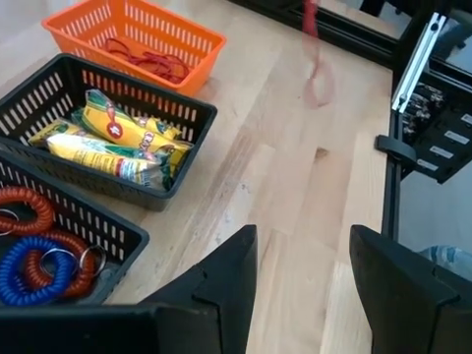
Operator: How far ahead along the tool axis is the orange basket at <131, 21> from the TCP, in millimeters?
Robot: 336
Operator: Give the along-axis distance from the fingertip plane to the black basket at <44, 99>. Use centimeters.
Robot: 19.3
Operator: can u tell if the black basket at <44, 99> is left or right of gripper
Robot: left
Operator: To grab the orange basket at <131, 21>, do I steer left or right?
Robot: left
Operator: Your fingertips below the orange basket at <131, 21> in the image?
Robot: yes
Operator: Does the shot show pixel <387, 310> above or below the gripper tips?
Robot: below
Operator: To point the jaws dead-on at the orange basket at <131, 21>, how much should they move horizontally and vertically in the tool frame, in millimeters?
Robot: 187 to the left and 107 up
